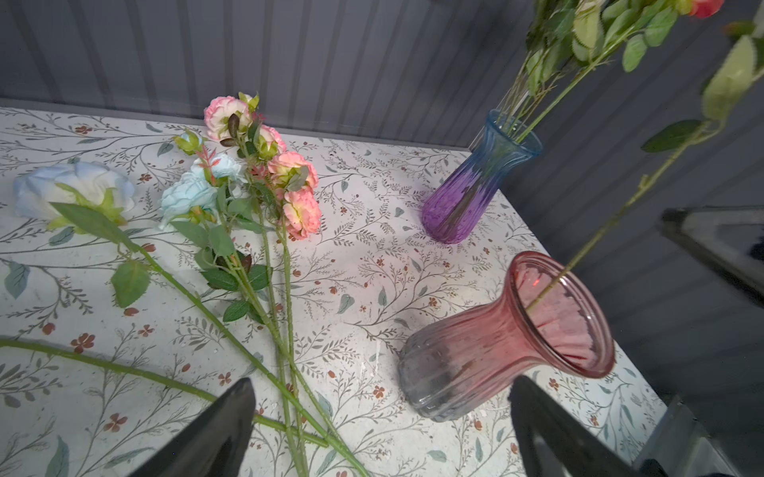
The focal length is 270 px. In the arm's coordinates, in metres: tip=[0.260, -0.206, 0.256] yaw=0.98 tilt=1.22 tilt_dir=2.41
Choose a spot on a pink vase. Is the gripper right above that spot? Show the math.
Pink vase: pixel (496, 351)
Spot straight below the gripper: (289, 460)
Gap right in the image ≈ 0.140 m
Gap up in the image ≈ 0.062 m
Image right, in the arm's axes = (cos(yaw), sin(yaw)) = (cos(0.98), sin(0.98)) = (0.557, 0.830)
Image up, in the arm's axes = (-sin(yaw), cos(yaw)) = (-0.830, 0.557)
Move = gap right × image right + gap up × image up = 0.140 × (0.557, 0.830) + 0.062 × (-0.830, 0.557) = (0.027, 0.151) m
Target = tip + move = (0.260, -0.206) + (0.027, 0.151) = (0.287, -0.055) m
Length of the move = √(0.027² + 0.151²) = 0.153 m
Lined up (within 0.02 m)? 0.153 ≥ 0.02, so no
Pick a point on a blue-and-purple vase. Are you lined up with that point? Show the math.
Blue-and-purple vase: pixel (466, 198)
Spot straight below the gripper: (289, 460)
Gap right in the image ≈ 0.214 m
Gap up in the image ≈ 0.335 m
Image right, in the arm's axes = (cos(yaw), sin(yaw)) = (cos(0.98), sin(0.98)) = (0.557, 0.830)
Image up, in the arm's axes = (-sin(yaw), cos(yaw)) = (-0.830, 0.557)
Move = gap right × image right + gap up × image up = 0.214 × (0.557, 0.830) + 0.335 × (-0.830, 0.557) = (-0.159, 0.364) m
Target = tip + move = (0.260, -0.206) + (-0.159, 0.364) = (0.101, 0.158) m
Length of the move = √((-0.159)² + 0.364²) = 0.397 m
Lined up (within 0.02 m)? 0.397 ≥ 0.02, so no
